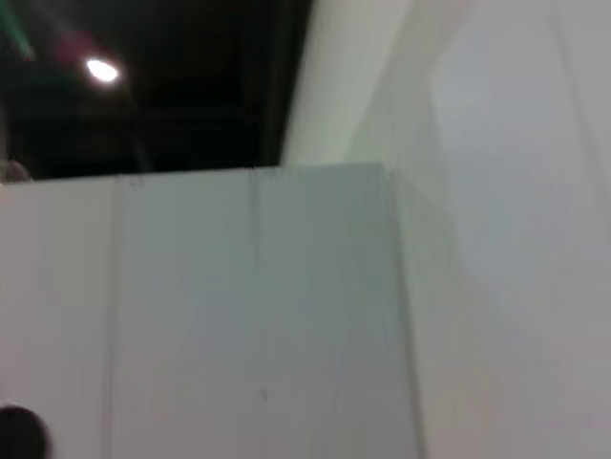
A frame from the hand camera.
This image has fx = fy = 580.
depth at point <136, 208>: 1.4m
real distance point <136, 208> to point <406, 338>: 0.7m
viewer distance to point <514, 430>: 0.8m
